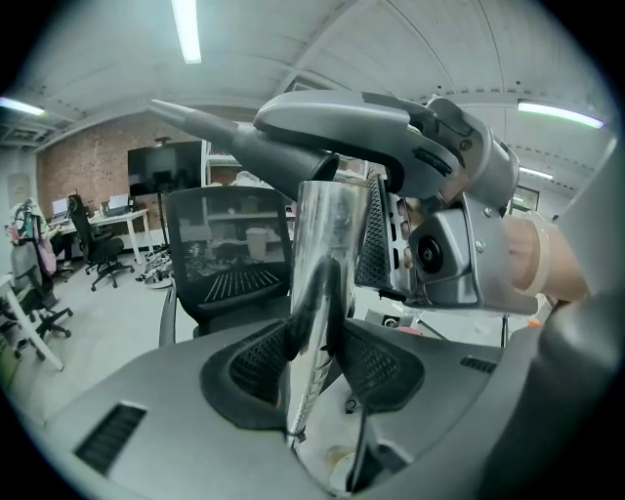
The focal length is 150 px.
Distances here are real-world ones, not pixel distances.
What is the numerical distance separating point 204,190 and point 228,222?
16.0cm

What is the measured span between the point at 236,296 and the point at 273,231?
0.330 meters

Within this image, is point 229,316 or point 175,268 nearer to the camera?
point 175,268

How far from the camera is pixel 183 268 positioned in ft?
1.419

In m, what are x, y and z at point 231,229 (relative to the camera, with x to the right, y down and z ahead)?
(-0.324, -0.076, 0.563)

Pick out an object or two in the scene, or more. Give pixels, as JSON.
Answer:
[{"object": "shiny vacuum wand", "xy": [330, 240]}]

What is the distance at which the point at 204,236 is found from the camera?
496 mm

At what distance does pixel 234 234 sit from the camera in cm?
57.1

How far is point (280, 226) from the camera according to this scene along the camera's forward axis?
67.4 centimetres

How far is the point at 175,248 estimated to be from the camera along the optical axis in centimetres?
42.1

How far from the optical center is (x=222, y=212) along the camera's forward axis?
539 millimetres

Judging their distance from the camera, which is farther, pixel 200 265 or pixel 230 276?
pixel 230 276

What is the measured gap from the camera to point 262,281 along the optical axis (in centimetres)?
64.5

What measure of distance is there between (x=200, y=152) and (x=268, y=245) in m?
2.367

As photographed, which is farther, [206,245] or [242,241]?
[242,241]

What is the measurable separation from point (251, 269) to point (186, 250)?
27.1cm

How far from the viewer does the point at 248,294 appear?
0.622 m

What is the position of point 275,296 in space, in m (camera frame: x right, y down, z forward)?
(-0.181, 0.250, 0.728)
